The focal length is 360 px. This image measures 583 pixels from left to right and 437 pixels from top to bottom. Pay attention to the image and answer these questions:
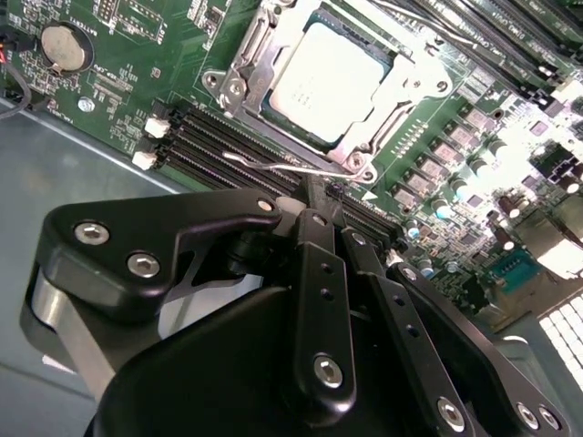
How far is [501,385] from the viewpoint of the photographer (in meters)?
0.082

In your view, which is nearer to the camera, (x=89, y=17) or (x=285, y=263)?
(x=285, y=263)

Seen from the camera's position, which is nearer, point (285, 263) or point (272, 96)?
point (285, 263)

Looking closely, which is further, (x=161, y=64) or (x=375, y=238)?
(x=375, y=238)

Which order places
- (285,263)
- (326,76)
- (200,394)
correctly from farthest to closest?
(326,76)
(285,263)
(200,394)

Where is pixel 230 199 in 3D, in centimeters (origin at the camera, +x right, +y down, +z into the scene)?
(-1.7, -0.5, 10.4)

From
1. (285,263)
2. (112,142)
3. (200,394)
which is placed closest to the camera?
(200,394)

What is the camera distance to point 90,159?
0.187 metres

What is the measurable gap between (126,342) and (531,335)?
0.688 ft

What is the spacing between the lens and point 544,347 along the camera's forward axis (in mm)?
185

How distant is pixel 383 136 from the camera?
178 mm

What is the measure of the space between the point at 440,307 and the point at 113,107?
18.0 centimetres

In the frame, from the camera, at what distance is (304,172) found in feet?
0.644

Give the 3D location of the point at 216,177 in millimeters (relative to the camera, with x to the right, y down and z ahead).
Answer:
(-41, -22, 202)

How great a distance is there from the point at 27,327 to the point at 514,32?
0.649ft

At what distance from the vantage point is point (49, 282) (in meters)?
0.068

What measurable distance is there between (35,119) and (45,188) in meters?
0.051

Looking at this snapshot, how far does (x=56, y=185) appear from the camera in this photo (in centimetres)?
16.4

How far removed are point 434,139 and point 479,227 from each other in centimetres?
6.4

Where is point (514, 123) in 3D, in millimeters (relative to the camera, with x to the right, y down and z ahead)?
(110, -46, 175)

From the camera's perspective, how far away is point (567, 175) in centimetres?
17.9

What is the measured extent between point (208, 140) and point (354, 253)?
110 mm

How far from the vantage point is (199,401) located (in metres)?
0.056
